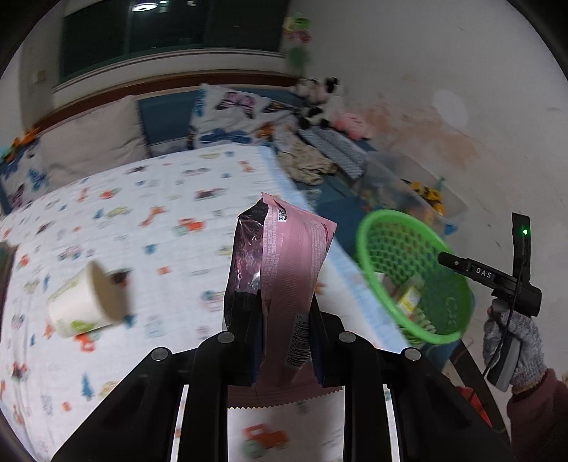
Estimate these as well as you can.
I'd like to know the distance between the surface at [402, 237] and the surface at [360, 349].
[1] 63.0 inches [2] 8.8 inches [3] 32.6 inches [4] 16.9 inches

4

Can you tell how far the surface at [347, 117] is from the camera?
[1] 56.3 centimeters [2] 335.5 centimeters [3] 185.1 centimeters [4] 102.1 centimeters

4

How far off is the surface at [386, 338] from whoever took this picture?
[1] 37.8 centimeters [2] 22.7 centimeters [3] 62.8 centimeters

2

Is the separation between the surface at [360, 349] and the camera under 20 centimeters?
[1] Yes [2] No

1

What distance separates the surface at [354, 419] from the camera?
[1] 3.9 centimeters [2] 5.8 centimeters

1

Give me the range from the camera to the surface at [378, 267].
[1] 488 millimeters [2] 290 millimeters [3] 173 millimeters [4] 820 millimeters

1

